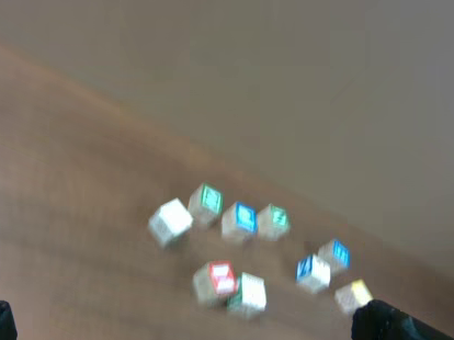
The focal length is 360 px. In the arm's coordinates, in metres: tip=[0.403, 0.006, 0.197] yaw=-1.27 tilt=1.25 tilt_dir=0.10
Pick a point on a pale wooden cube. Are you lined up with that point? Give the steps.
Pale wooden cube: at (205, 204)
Where the gripper would land, going straight down: below the image
Gap right in the image: about 0.127 m
Gap up in the image: about 0.230 m
Image right, in the arm's axes = (cos(yaw), sin(yaw)) = (cos(-1.27), sin(-1.27)) = (0.296, -0.955)
Image up, in the arm's axes = (-sin(yaw), cos(yaw)) = (0.955, 0.296)
Move = gap right * image right + gap up * image up = 0.127 * (0.296, -0.955) + 0.230 * (0.955, 0.296) = (0.257, -0.053) m
Goal = tip + move = (0.403, 0.006) + (0.257, -0.053) = (0.660, -0.047) m
Distance to move = sqrt(0.257^2 + (-0.053)^2) = 0.262 m
Lined up (within 0.02 m)? 0.262 >= 0.02, so no
